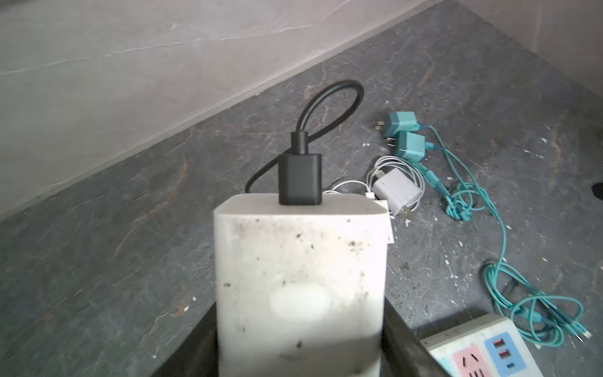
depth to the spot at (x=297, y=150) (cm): 8
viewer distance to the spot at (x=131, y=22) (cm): 28
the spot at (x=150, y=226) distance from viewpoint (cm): 33
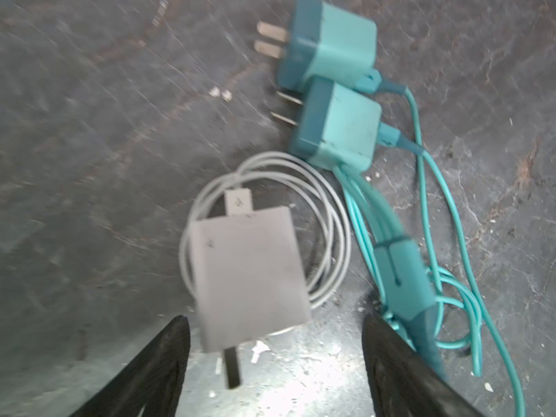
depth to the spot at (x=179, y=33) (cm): 14
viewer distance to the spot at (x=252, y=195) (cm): 14
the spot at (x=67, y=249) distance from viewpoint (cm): 12
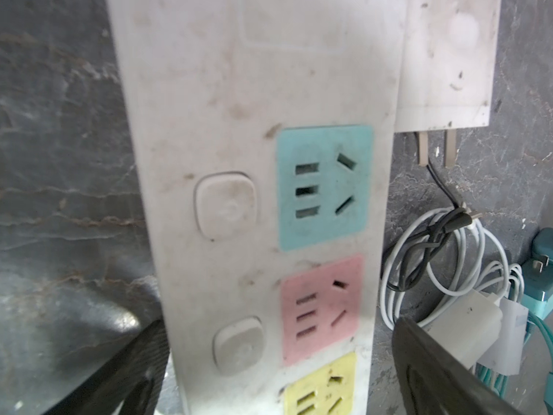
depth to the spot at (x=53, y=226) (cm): 8
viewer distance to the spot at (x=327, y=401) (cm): 10
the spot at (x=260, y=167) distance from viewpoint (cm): 6
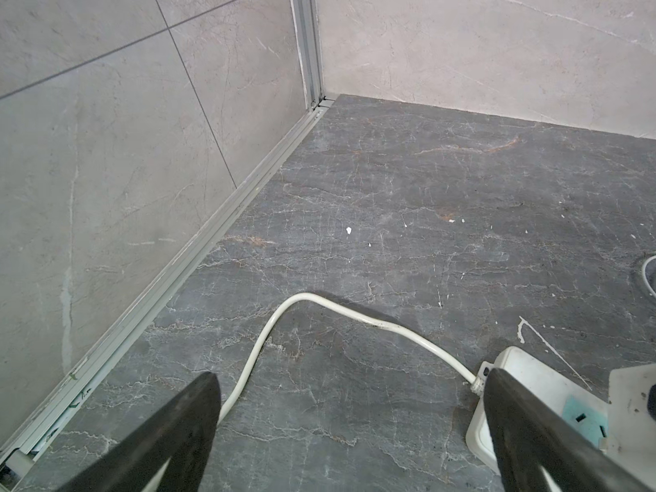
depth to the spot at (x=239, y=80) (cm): 43
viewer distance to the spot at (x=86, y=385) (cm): 29
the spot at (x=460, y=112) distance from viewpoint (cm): 48
